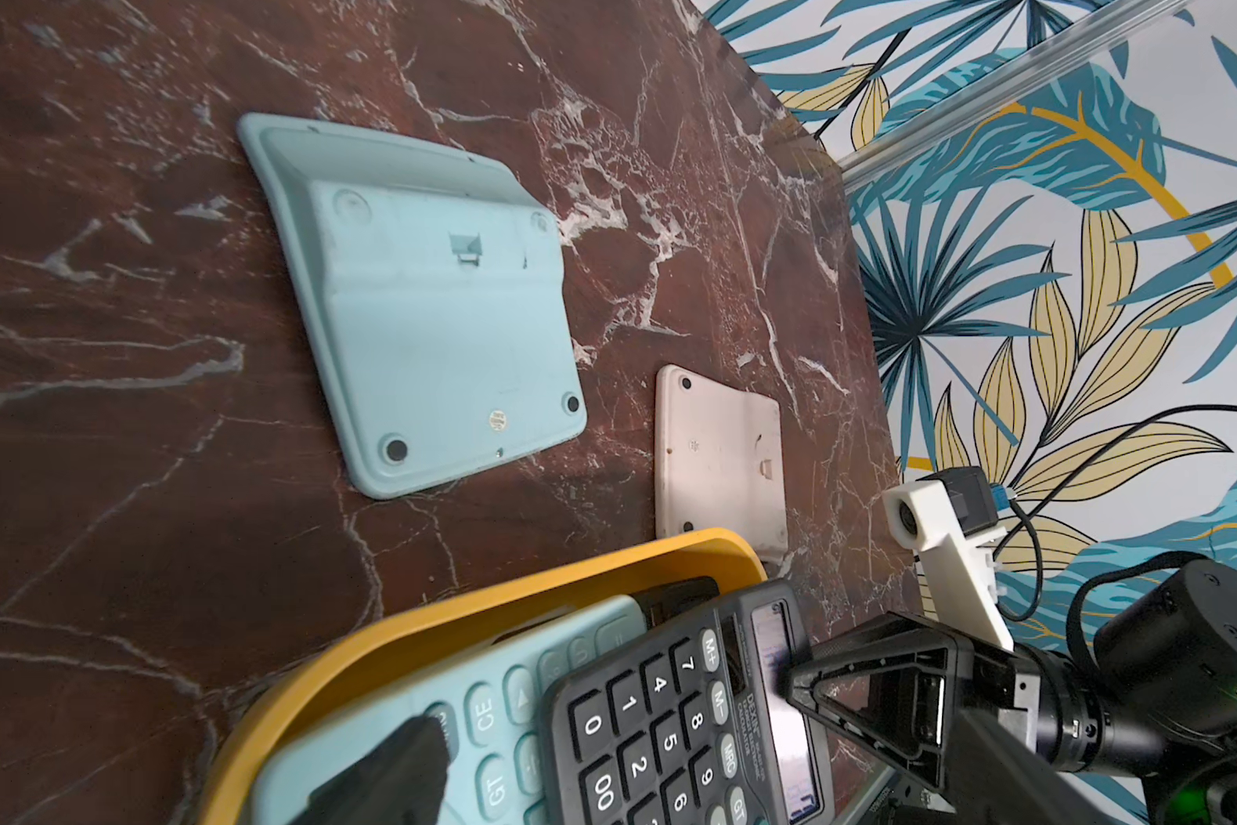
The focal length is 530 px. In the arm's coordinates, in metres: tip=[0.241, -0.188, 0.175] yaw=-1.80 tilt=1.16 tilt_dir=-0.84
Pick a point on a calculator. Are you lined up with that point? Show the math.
Calculator: pixel (689, 776)
Spot straight below the gripper: (412, 706)
Offset right in the image ≈ 0.110 m
Offset up in the image ≈ -0.030 m
Image right, in the arm's axes = (cos(yaw), sin(yaw)) = (cos(-1.80), sin(-1.80)) = (-0.227, -0.974)
Image up, in the arm's axes = (-sin(yaw), cos(yaw)) = (0.974, -0.227)
Move = offset right * image right + offset up * image up = 0.110 * (-0.227, -0.974) + (-0.030) * (0.974, -0.227) = (-0.054, -0.100) m
Target = tip + move = (0.241, -0.188) + (-0.054, -0.100) = (0.187, -0.288) m
Distance to move = sqrt((-0.054)^2 + (-0.100)^2) = 0.114 m
Lined up (within 0.02 m)? 0.114 >= 0.02, so no
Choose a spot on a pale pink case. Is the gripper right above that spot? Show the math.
Pale pink case: pixel (720, 479)
Spot straight below the gripper: (412, 706)
Offset right in the image ≈ 0.200 m
Offset up in the image ≈ 0.120 m
Image right, in the arm's axes = (cos(yaw), sin(yaw)) = (cos(-1.80), sin(-1.80)) = (-0.227, -0.974)
Image up, in the arm's axes = (-sin(yaw), cos(yaw)) = (0.974, -0.227)
Move = offset right * image right + offset up * image up = 0.200 * (-0.227, -0.974) + 0.120 * (0.974, -0.227) = (0.071, -0.222) m
Target = tip + move = (0.241, -0.188) + (0.071, -0.222) = (0.312, -0.410) m
Distance to move = sqrt(0.071^2 + (-0.222)^2) = 0.233 m
Lined up (within 0.02 m)? 0.233 >= 0.02, so no
